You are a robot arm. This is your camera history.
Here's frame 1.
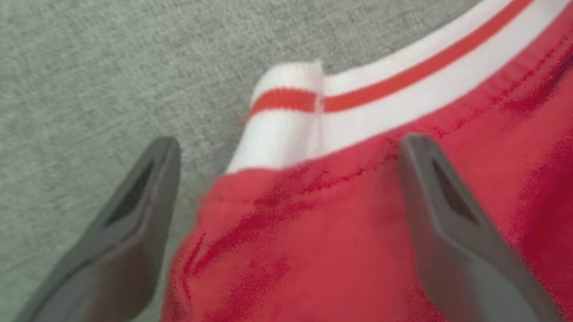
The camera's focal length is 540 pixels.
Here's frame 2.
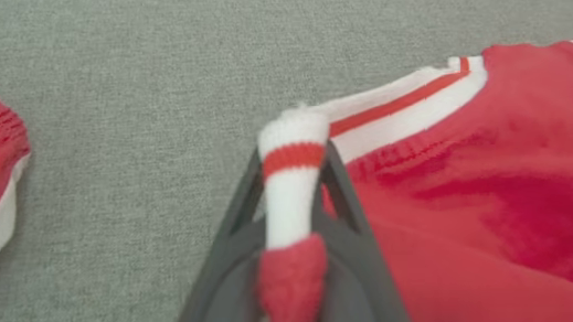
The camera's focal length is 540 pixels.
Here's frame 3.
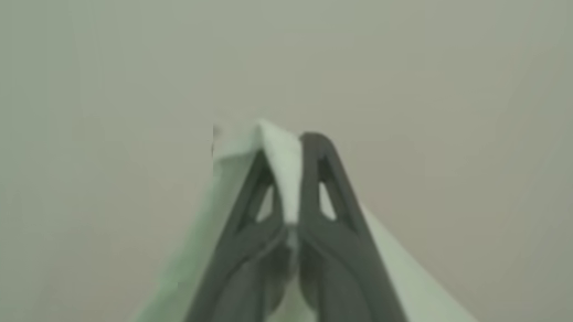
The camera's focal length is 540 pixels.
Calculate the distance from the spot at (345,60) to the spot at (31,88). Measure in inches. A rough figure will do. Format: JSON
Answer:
{"result_in": 9}
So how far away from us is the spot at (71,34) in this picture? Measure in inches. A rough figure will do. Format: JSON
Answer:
{"result_in": 13}
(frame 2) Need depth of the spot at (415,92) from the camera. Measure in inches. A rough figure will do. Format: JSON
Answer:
{"result_in": 9}
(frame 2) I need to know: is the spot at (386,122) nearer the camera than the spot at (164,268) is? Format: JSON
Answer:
{"result": false}
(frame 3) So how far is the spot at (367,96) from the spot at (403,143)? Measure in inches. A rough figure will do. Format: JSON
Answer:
{"result_in": 2}
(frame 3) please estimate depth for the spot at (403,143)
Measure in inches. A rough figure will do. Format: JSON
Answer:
{"result_in": 17}
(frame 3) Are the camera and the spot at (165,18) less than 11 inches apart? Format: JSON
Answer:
{"result": false}
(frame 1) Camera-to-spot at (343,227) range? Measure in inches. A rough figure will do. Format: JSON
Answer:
{"result_in": 4}
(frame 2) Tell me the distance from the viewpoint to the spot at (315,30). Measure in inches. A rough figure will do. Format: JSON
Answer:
{"result_in": 11}
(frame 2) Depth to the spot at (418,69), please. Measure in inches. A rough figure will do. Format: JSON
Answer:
{"result_in": 10}
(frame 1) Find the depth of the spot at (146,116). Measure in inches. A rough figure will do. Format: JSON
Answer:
{"result_in": 5}
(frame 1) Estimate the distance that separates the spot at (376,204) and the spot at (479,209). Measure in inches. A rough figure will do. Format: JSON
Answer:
{"result_in": 1}
